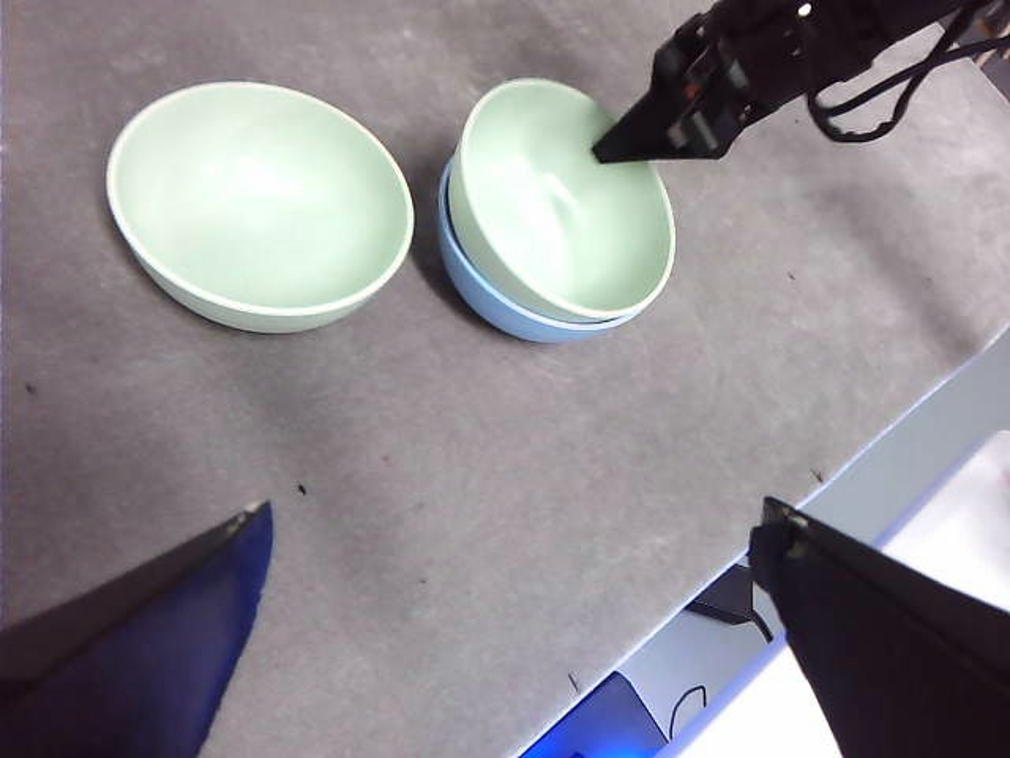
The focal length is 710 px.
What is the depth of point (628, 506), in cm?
40.5
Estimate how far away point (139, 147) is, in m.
0.334
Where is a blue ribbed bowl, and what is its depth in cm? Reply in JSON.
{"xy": [475, 273], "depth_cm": 36.7}
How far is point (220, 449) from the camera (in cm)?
33.6
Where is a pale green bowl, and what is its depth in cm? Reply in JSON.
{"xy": [561, 196], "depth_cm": 45.1}
